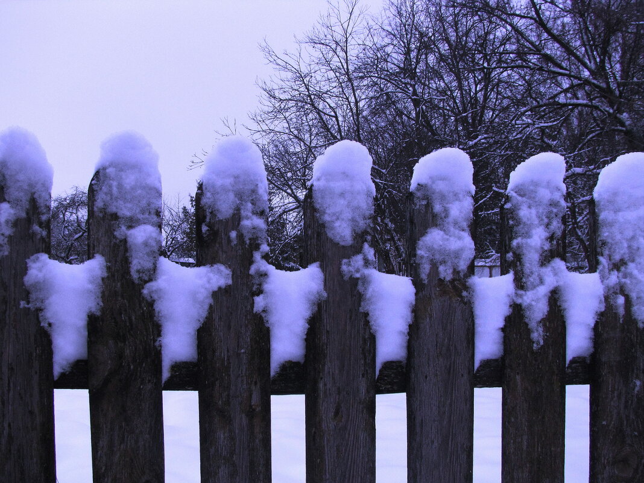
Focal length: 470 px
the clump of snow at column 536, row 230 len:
10.5 inches
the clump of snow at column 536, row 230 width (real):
2.6 inches
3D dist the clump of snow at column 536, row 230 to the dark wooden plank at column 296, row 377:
15.2 inches
